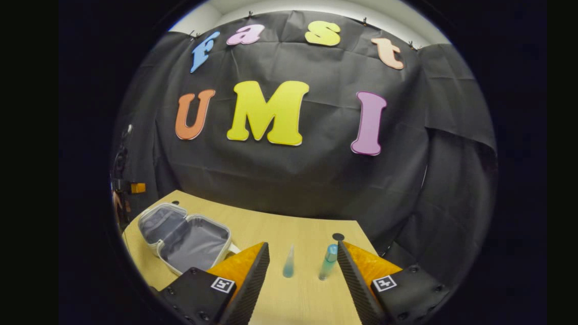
Which of the spot at (x=369, y=153) and the taller capped bottle near (x=327, y=262) is at the front, depth-wise? That would be the taller capped bottle near (x=327, y=262).
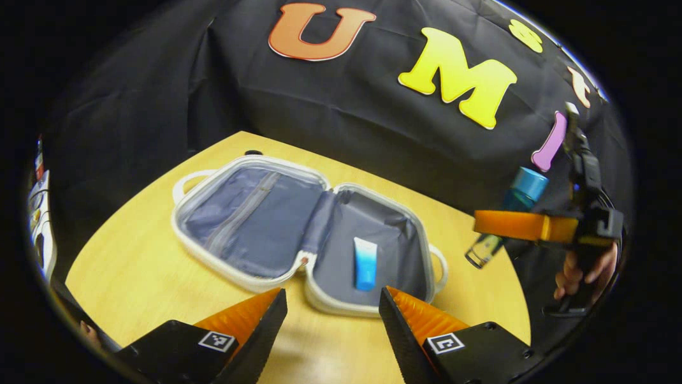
Which of the spot at (x=271, y=294) and the small blue tube near (x=365, y=263) is at the front, depth-wise? That would be the spot at (x=271, y=294).
